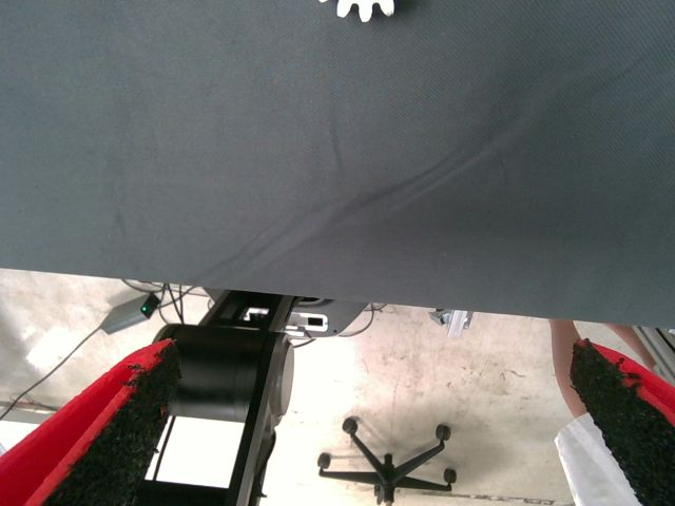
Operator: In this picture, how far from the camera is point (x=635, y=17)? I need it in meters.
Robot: I'd estimate 0.150 meters.
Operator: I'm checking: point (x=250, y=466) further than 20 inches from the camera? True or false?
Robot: False
